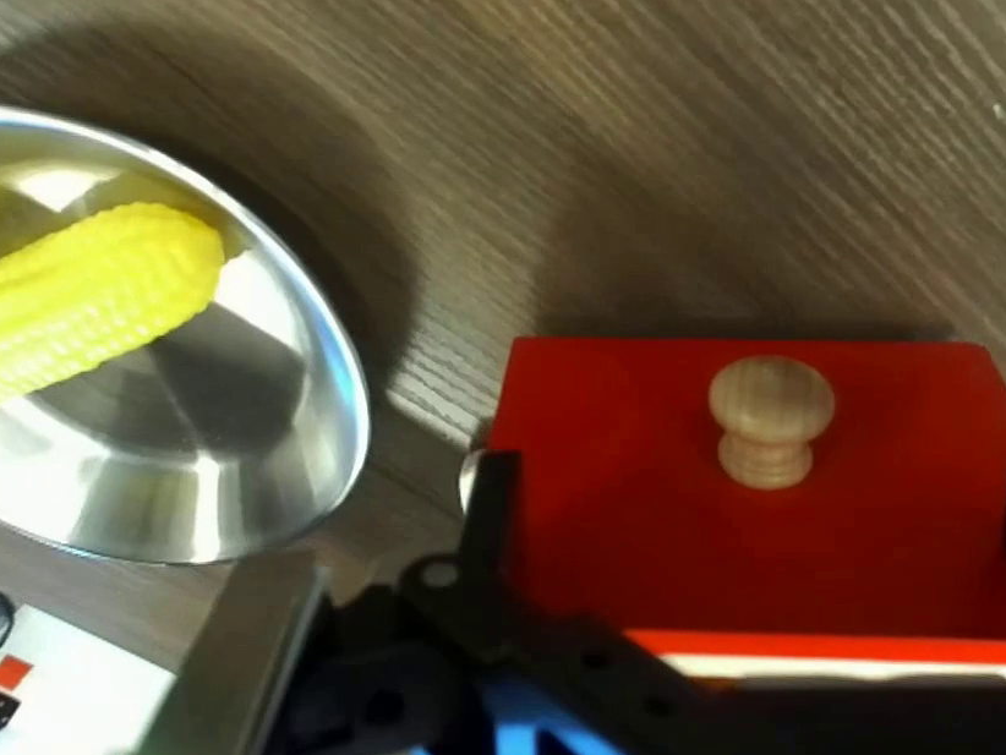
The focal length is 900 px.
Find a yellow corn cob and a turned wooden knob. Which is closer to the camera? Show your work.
Yellow corn cob: pixel (94, 290), depth ≈ 20.3 cm
Turned wooden knob: pixel (774, 403), depth ≈ 17.3 cm
Depths: 17.3 < 20.3
Closer to the camera: turned wooden knob
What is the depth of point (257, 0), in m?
0.19
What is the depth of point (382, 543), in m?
0.29
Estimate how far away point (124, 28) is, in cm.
19.6
